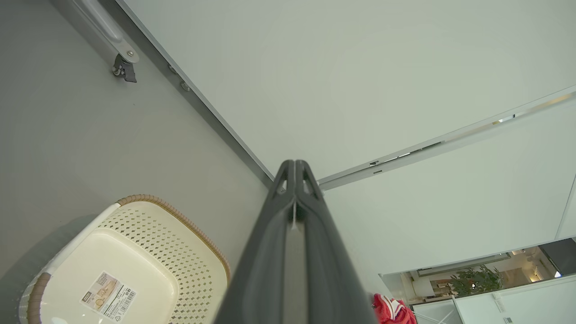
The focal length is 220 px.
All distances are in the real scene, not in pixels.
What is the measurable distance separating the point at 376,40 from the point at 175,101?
635mm

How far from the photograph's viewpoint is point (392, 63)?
2.054ft

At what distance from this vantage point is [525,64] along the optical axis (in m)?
0.588

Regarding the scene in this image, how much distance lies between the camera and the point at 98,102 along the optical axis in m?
0.502

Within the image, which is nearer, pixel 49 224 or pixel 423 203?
pixel 49 224

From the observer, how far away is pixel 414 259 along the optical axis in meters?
1.300

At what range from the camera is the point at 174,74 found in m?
0.755

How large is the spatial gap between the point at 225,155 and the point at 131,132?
33.5cm

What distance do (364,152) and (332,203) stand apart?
31.0cm

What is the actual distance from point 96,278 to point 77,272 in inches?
1.30

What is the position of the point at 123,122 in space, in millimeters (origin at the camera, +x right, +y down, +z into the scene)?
(-410, -82, 539)

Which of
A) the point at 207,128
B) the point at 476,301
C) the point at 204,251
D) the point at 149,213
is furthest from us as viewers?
the point at 476,301

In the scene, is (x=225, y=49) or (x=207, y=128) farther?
(x=207, y=128)

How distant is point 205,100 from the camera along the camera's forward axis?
2.412ft

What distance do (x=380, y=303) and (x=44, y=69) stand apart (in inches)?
36.61

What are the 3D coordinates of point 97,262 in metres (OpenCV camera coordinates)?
(-0.354, 0.198, 0.392)

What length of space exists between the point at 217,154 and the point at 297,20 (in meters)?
0.502

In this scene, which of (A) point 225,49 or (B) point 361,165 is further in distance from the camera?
(B) point 361,165

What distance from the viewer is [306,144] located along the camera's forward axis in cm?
82.7

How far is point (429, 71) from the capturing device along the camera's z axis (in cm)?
63.0

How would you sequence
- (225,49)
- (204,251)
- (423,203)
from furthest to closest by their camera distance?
(423,203) > (225,49) > (204,251)

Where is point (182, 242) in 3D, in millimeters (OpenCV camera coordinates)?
(-219, 180, 453)

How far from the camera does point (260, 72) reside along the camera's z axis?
0.666 m
